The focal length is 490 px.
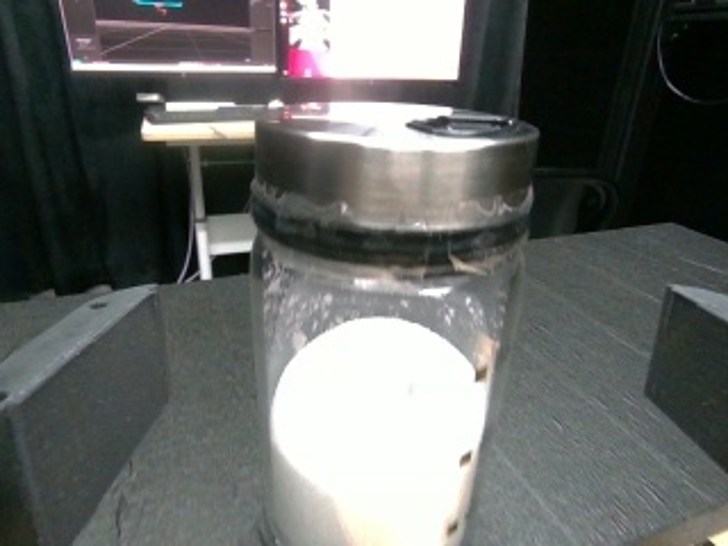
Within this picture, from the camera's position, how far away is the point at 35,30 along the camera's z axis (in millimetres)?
1689

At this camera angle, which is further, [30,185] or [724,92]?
[30,185]

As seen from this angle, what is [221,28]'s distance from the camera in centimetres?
177.8

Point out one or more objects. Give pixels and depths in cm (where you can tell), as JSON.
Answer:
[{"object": "jar", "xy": [392, 331]}, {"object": "metal lid", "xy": [392, 155], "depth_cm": 8.2}]

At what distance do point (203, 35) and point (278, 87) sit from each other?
323mm

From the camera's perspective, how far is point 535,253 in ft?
1.22

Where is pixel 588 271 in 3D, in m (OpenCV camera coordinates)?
(0.155, -0.001, 0.343)

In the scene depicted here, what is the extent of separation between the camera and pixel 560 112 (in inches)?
46.92

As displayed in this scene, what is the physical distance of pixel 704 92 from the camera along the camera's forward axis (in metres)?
1.15

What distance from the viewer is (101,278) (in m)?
2.07

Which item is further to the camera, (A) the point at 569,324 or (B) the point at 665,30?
(B) the point at 665,30

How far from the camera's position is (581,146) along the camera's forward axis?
126.4 cm

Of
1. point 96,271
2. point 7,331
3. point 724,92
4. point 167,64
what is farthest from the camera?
point 96,271

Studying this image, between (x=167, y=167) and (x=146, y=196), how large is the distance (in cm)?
17.3

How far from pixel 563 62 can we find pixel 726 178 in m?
0.45

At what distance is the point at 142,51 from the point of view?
5.552 feet

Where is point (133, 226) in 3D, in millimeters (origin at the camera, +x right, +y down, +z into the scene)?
(-962, -195, 2027)

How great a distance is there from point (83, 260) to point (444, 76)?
5.486 feet
